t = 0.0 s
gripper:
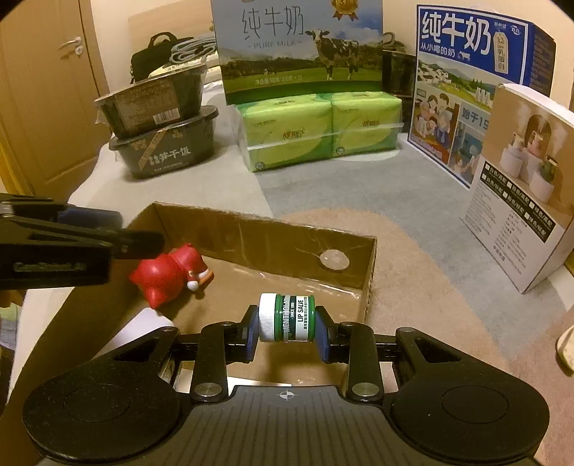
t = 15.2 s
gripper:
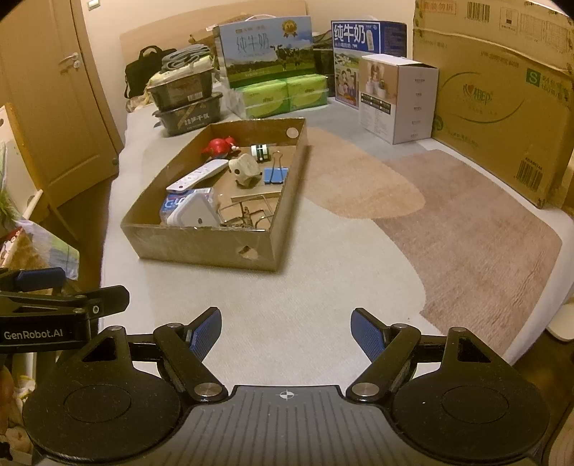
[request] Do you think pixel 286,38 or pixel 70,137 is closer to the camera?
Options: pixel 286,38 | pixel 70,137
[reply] pixel 286,38
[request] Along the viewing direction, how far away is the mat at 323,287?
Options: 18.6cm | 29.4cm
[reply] 29.4cm
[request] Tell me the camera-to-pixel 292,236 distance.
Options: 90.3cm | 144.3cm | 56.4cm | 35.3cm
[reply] 35.3cm
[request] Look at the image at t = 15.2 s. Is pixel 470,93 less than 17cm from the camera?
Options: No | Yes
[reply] No
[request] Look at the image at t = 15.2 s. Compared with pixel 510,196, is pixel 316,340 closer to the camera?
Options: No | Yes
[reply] Yes
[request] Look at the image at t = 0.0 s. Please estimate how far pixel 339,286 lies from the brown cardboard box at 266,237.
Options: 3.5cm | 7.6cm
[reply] 7.6cm
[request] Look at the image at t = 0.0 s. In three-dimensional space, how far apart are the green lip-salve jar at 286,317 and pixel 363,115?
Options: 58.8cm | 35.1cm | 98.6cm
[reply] 35.1cm
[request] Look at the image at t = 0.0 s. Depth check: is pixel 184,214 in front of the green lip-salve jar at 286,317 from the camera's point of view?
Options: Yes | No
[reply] No
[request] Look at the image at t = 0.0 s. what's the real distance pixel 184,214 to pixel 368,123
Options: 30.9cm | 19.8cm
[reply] 30.9cm
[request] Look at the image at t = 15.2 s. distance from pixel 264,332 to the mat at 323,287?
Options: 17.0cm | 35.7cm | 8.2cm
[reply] 8.2cm
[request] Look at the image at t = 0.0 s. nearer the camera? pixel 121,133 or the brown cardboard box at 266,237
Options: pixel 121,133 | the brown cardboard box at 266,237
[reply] the brown cardboard box at 266,237
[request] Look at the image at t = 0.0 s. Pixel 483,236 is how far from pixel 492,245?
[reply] 1.7cm.
